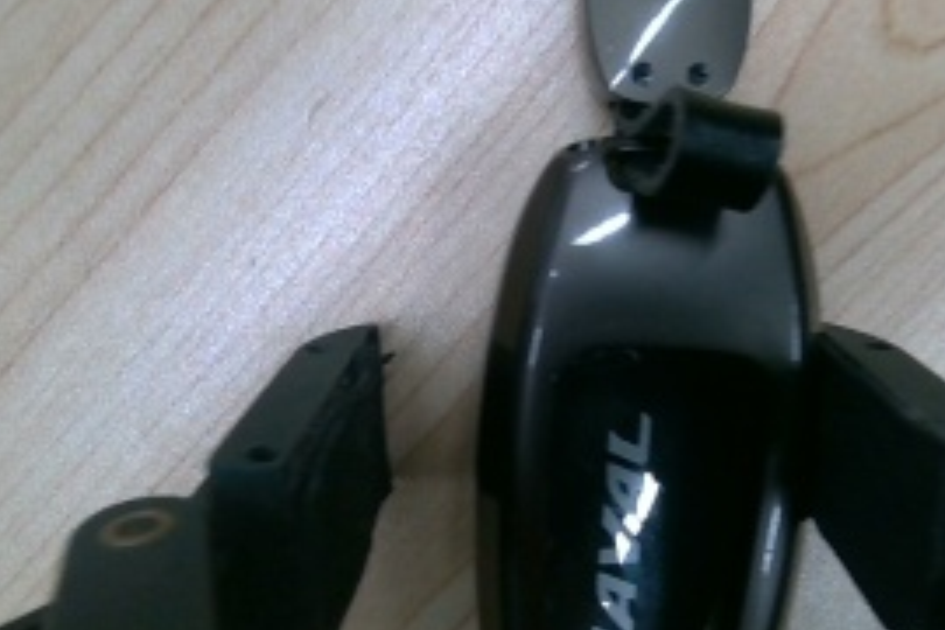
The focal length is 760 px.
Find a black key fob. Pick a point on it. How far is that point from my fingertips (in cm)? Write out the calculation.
Where the fingertips would meet: at (576, 386), depth ≈ 11.4 cm
Black key fob: at (656, 309), depth ≈ 7.9 cm
Forward = object depth - fingertip depth = 7.9 - 11.4 = -3.5 cm
Right of the fingertips ≈ 0.5 cm
Down from the fingertips ≈ -1.0 cm
Total distance = √(forward² + right² + down²) = √((-3.5)² + 0.5² + (-1.0)²) = 3.7 cm
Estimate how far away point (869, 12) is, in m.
0.10
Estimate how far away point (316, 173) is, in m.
0.10
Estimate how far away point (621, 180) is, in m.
0.08
